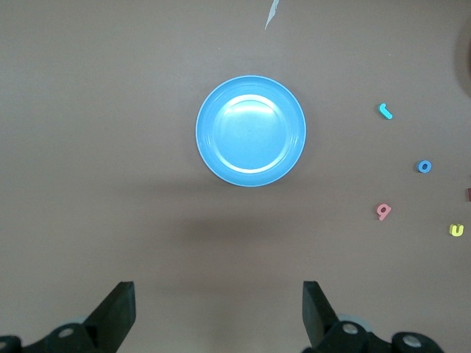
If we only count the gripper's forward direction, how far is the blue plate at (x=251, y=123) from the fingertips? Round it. Roughly 38 centimetres ahead of the tips.
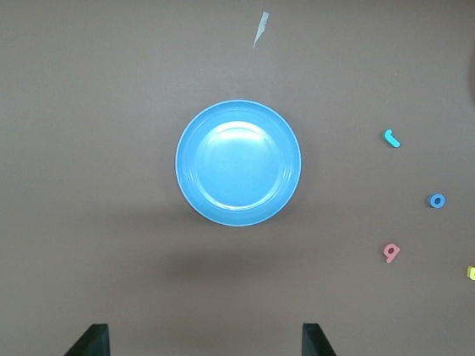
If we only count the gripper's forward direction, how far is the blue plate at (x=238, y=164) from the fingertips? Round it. Roughly 38 centimetres ahead of the tips.
